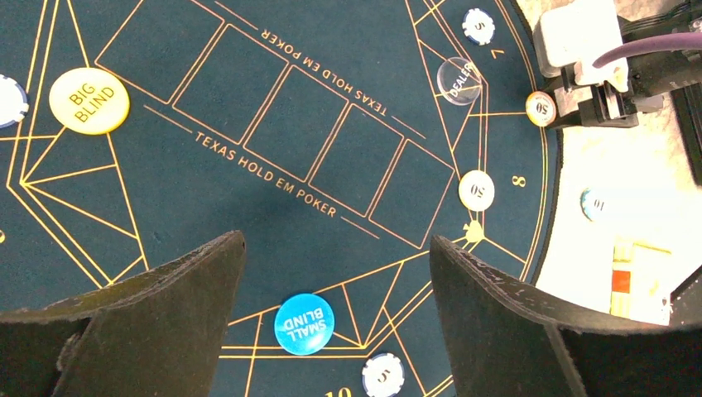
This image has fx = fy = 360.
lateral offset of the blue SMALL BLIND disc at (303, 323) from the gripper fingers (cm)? Left: 3.3cm.
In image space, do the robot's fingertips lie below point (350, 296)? No.
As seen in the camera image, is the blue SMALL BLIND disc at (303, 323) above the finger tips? No.
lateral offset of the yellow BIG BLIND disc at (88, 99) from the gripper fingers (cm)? Left: 19.1cm.
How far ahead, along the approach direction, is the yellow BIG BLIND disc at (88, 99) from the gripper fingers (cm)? Roughly 14.3cm.
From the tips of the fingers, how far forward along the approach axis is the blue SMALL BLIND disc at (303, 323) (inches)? Roughly 1.0in.
